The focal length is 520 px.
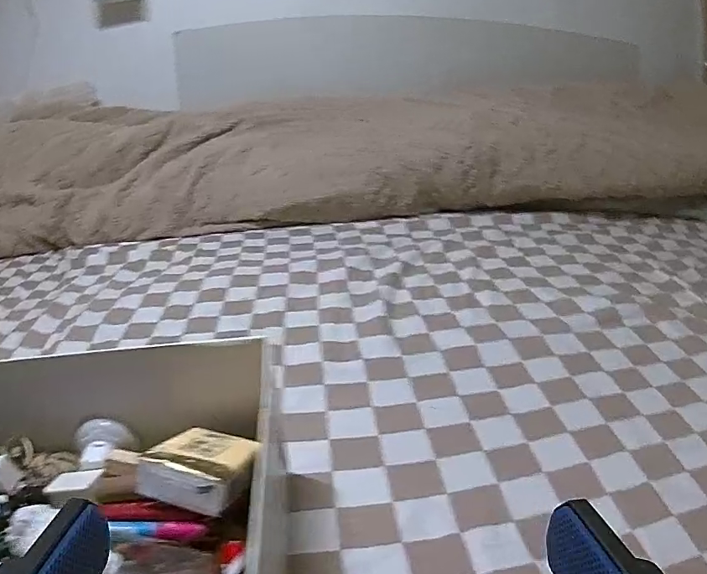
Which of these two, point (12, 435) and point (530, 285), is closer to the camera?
point (12, 435)

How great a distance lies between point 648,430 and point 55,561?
440mm

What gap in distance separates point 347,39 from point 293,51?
0.413 ft

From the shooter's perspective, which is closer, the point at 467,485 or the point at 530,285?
the point at 467,485

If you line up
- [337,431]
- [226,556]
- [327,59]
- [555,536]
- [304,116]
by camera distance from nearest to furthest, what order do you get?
[555,536] → [226,556] → [337,431] → [304,116] → [327,59]

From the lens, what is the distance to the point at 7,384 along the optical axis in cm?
31.8

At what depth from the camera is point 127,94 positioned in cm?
110.4

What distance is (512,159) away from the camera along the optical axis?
0.87 meters

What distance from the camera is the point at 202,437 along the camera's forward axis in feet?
0.99

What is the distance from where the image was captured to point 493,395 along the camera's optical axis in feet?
1.46

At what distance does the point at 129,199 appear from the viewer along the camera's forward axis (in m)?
0.90

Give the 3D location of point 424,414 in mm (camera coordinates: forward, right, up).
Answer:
(425, 61, -107)

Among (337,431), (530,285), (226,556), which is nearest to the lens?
(226,556)

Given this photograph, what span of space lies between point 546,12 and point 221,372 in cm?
120.3

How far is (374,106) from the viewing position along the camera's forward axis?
0.99 meters

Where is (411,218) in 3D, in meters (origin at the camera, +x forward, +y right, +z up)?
(0.921, 0.103, 0.124)

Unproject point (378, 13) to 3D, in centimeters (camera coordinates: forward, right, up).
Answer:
(108.1, 6.3, 63.6)

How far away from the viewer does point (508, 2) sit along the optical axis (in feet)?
3.54

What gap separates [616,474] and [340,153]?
28.57 inches

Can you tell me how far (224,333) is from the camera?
562mm

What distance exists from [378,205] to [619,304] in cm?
45.5

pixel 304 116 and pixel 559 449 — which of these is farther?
pixel 304 116

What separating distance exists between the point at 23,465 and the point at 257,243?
0.59 m
